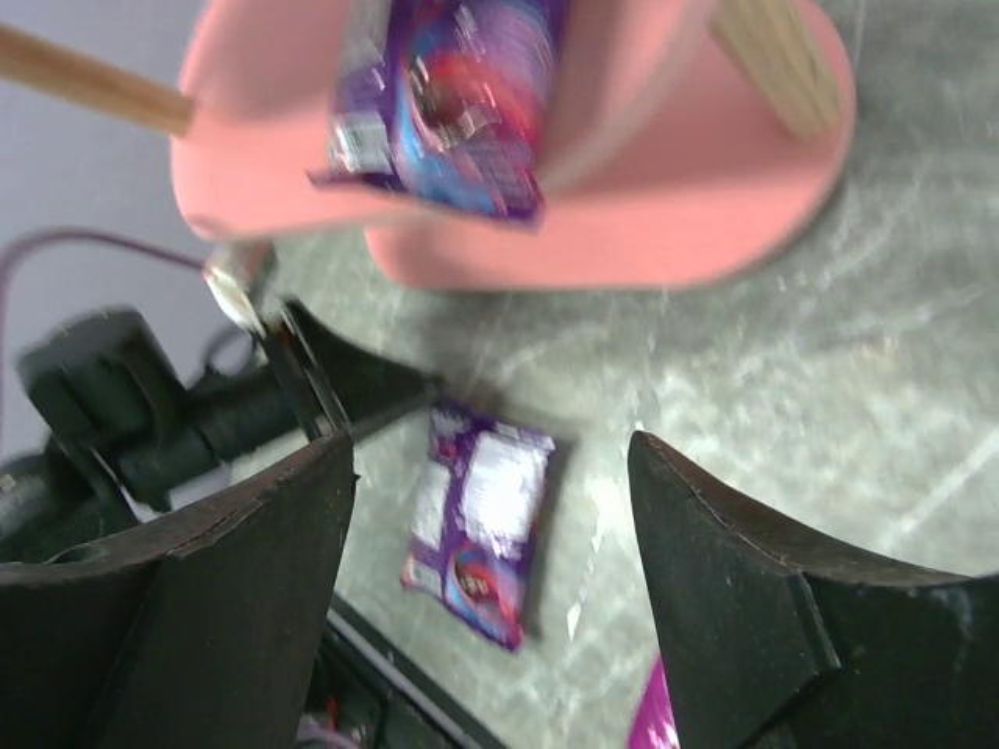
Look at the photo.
distance gripper fingertips→the magenta grape bag at (479, 490)? In centimetres, please. Round it. Just the number.
29
